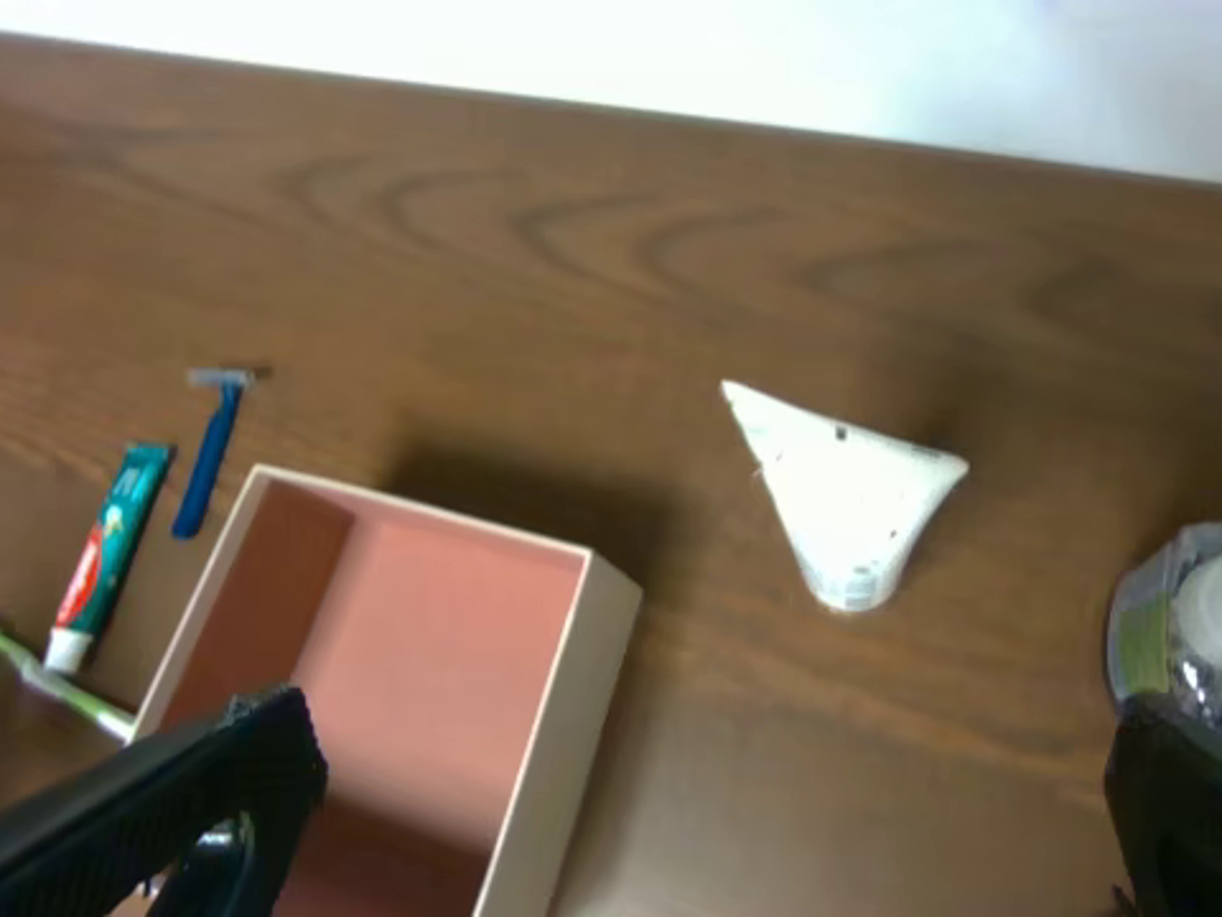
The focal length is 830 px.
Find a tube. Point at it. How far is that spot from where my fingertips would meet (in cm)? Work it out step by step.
Where the fingertips would meet: pixel (698, 758), depth ~ 9.5 cm
Tube: pixel (115, 533), depth ~ 51.0 cm
Ahead = object depth - fingertip depth = 51.0 - 9.5 = 41.5 cm
Right of the fingertips ~ -36.4 cm
Down from the fingertips ~ 1.4 cm
Straight-line distance = sqrt(ahead**2 + right**2 + down**2) = sqrt(41.5**2 + (-36.4)**2 + 1.4**2) = 55.2 cm
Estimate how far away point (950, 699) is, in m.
0.405
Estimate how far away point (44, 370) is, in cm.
59.0
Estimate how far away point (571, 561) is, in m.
0.414
